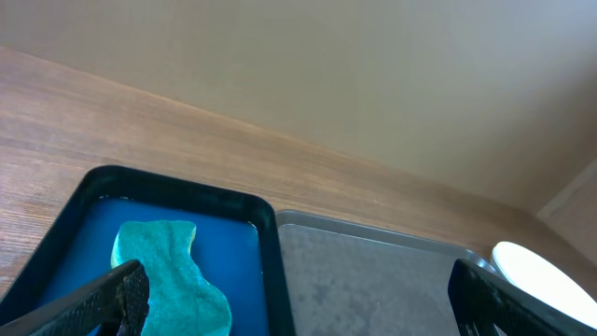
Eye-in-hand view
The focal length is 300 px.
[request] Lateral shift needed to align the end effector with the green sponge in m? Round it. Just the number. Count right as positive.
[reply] -0.08
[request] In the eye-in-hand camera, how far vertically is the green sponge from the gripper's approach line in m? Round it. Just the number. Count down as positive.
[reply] 0.12
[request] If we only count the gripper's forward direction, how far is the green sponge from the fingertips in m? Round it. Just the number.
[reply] 0.08
